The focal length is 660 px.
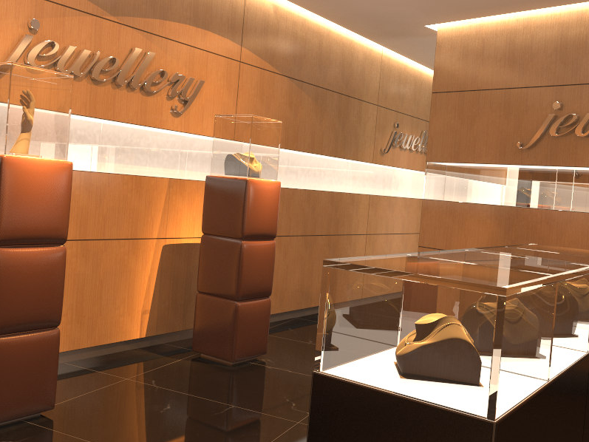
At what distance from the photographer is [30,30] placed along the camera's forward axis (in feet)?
14.2

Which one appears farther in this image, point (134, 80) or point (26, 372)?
point (134, 80)

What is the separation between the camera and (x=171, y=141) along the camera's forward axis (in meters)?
5.51

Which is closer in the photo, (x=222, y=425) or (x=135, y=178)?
(x=222, y=425)

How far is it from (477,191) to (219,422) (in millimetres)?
3861

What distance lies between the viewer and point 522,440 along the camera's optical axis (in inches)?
82.0

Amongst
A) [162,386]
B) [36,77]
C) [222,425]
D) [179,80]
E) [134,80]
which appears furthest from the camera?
[179,80]

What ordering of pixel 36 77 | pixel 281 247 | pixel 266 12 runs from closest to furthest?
pixel 36 77 → pixel 266 12 → pixel 281 247

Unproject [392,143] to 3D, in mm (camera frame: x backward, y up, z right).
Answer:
(-8759, 1030, 1297)

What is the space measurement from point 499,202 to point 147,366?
12.2 feet

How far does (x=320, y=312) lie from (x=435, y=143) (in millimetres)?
5199

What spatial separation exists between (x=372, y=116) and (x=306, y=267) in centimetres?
225

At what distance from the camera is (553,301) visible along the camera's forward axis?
7.51ft

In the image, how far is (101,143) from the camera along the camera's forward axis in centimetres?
491

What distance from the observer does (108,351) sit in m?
5.24

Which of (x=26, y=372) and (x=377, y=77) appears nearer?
(x=26, y=372)

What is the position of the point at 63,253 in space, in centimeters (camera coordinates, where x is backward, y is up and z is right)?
(-378, -19, -135)

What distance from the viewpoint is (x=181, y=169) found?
5.64 metres

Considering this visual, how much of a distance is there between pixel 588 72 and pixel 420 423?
496cm

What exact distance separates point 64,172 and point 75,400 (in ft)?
4.82

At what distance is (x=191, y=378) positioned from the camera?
15.8 feet

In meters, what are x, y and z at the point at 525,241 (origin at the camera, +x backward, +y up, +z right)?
(-6.33, -0.19, 2.19)

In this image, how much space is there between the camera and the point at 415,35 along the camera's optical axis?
7527mm
